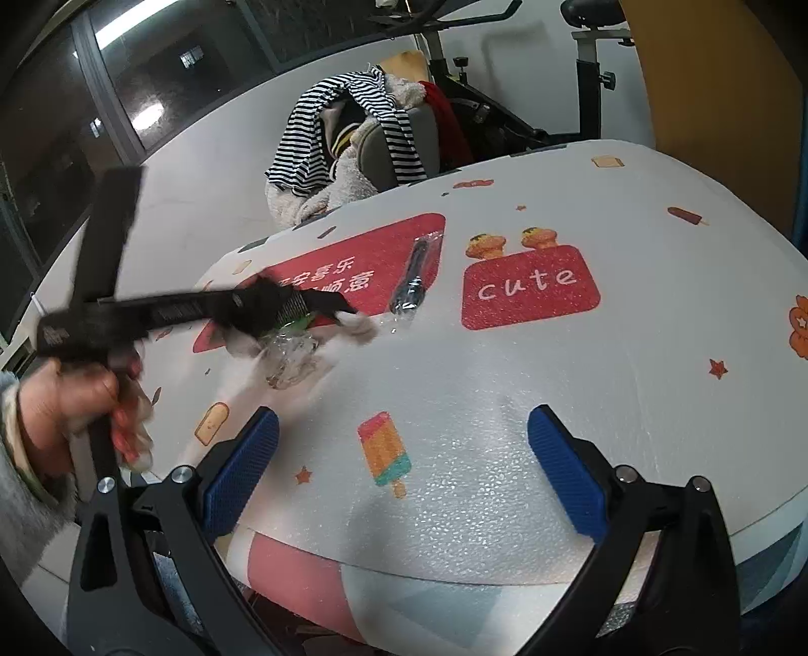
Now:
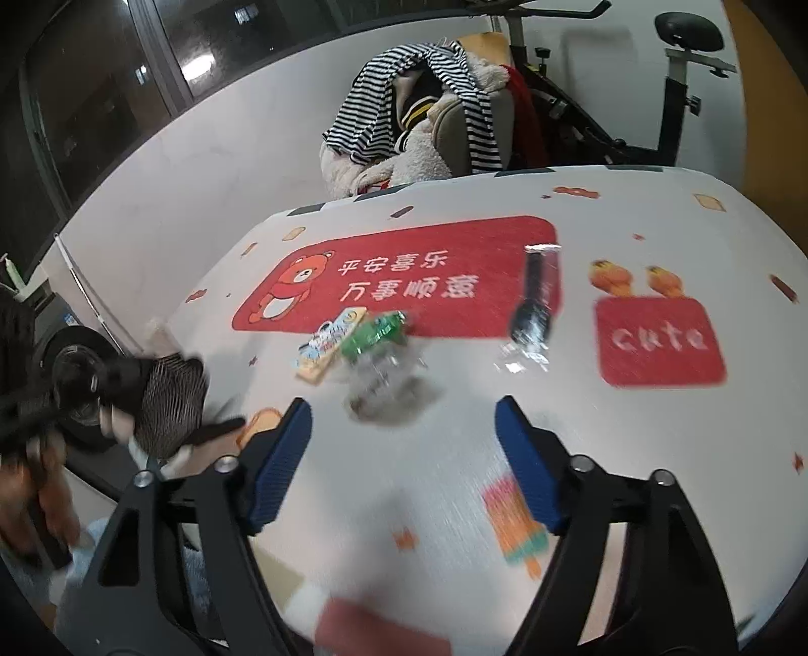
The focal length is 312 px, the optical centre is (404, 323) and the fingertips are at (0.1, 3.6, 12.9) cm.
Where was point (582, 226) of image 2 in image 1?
[470, 211]
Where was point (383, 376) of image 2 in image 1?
[288, 357]
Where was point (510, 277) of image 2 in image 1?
[400, 265]
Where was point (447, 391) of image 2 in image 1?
[339, 361]
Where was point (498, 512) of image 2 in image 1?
[370, 444]
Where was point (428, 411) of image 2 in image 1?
[324, 378]
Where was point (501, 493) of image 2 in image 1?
[373, 428]
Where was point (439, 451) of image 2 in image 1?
[329, 405]
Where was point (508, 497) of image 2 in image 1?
[379, 431]
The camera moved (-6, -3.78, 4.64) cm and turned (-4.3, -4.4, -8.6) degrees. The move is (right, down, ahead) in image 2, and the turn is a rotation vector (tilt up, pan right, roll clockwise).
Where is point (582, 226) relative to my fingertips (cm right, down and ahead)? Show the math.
Same point in image 1: (470, 211)
Lens distortion: too large to triangulate
Depth by eye ≈ 26.2 cm
Right of the camera ≈ 17.6 cm
Down from the camera ≈ -9.7 cm
From the fingertips = (right, down, depth) − fingertips = (17.6, -9.7, 26.2) − (0.1, 3.6, 12.9) = (17.5, -13.3, 13.3) cm
Would closing now pinch that exact spot? no
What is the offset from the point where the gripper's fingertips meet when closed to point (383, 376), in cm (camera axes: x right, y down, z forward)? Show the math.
Same point in image 1: (288, 357)
Lens distortion: too large to triangulate
Depth by eye ≈ 18.5 cm
Right of the camera = (x − centre x) × depth ÷ focal length = (383 − 404) × 18.5 ÷ 312 = -1.2 cm
Down from the camera = (y − centre y) × depth ÷ focal length = (376 − 323) × 18.5 ÷ 312 = 3.1 cm
From the fingertips = (right, down, depth) − fingertips = (-1.2, 3.1, 18.5) − (0.1, 3.6, 12.9) = (-1.3, -0.5, 5.6) cm
Would closing now pinch that exact spot? no
